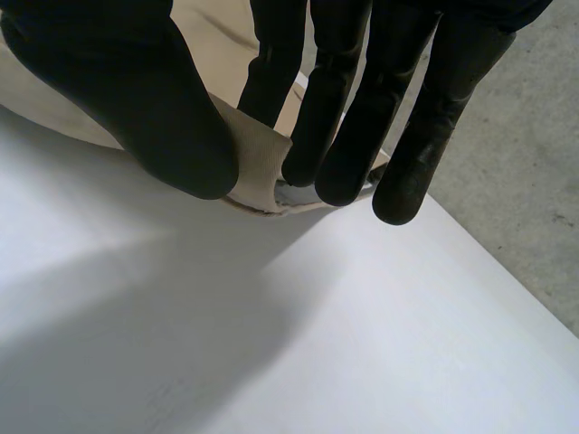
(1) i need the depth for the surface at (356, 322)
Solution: 0.233 m.
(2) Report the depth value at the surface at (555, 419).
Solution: 0.302 m.
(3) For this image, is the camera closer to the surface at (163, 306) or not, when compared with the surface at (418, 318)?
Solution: Yep.
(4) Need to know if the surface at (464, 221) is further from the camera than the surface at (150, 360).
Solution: Yep.
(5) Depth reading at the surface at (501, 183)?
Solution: 0.547 m.
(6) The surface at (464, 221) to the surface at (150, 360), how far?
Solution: 0.565 m.
